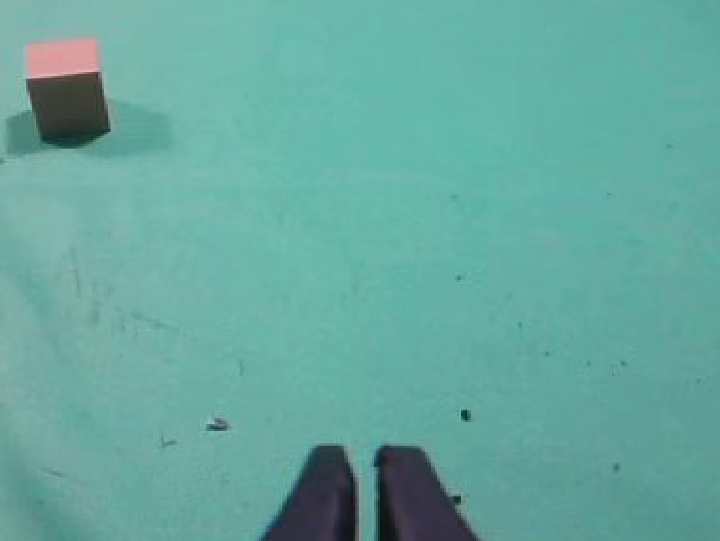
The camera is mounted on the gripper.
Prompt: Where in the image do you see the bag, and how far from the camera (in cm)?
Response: The camera can't see the bag from here.

